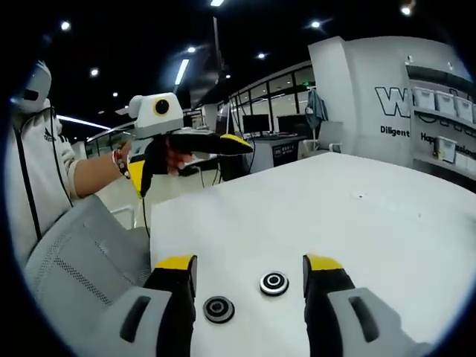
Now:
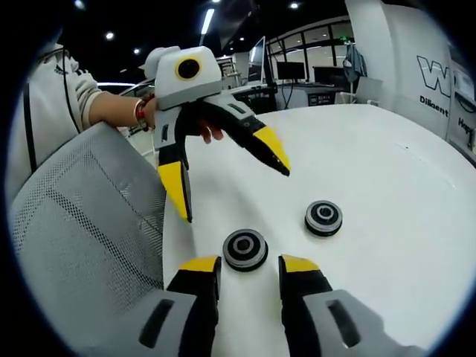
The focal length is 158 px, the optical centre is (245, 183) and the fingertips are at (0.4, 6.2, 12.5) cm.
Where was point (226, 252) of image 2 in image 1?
[205, 310]
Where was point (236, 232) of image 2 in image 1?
[211, 298]
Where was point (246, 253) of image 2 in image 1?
[219, 312]
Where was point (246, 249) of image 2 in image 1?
[219, 309]
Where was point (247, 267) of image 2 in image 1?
[220, 321]
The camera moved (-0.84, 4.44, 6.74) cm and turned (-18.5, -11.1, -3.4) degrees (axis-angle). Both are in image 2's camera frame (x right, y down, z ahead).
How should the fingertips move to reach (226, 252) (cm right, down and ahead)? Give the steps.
Match in image 1: (205, 310)
Lens distortion: too large to triangulate
Estimated depth ≈ 13.8 cm
Right of the camera ≈ -1.8 cm
Down from the camera ≈ 6.5 cm
Offset = (right, down, depth) − fingertips = (-1.8, 6.5, 13.8) − (0.4, 6.2, 12.5) = (-2.2, 0.3, 1.3) cm
Would closing now pinch that exact spot? maybe
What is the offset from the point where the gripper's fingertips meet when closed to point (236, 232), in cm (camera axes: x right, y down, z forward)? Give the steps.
Match in image 1: (211, 298)
Lens distortion: too large to triangulate
Estimated depth ≈ 15.4 cm
Right of the camera ≈ -1.0 cm
Down from the camera ≈ 5.0 cm
Offset = (right, down, depth) − fingertips = (-1.0, 5.0, 15.4) − (0.4, 6.2, 12.5) = (-1.4, -1.2, 2.9) cm
Would closing now pinch that exact spot? no
